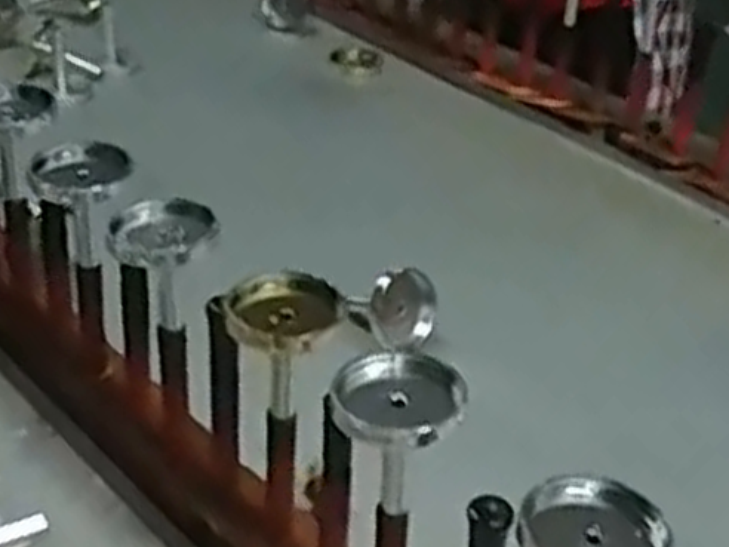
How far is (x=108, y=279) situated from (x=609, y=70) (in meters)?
0.665

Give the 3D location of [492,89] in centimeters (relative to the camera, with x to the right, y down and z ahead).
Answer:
(15.1, -21.7, 139.2)

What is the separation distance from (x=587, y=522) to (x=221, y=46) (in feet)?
3.699

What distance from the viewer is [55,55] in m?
1.415

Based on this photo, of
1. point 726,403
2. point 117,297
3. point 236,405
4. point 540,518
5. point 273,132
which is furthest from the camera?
point 273,132

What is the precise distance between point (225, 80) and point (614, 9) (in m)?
0.505

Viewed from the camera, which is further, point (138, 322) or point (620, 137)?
point (620, 137)

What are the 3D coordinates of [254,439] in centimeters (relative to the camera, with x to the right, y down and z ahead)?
(-6.7, 10.1, 73.2)

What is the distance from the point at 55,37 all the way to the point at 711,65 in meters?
0.763

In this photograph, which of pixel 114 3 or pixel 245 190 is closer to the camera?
pixel 245 190

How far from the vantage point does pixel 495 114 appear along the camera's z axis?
4.458 ft

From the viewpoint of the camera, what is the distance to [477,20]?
1.397 meters

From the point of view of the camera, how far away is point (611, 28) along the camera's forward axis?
1.254 metres

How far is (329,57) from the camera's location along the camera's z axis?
4.832ft

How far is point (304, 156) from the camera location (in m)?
1.394

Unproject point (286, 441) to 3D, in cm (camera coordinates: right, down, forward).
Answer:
(-4.4, 9.6, 69.1)

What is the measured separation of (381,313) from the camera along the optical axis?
0.925m

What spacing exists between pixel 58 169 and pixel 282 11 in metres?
0.842

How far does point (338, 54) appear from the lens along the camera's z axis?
146.9 centimetres

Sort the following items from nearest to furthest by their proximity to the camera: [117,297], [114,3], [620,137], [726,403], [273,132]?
[117,297], [726,403], [620,137], [273,132], [114,3]

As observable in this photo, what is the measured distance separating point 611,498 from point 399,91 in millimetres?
1002

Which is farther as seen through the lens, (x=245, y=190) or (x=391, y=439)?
(x=245, y=190)

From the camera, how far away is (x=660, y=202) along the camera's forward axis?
117.2 centimetres
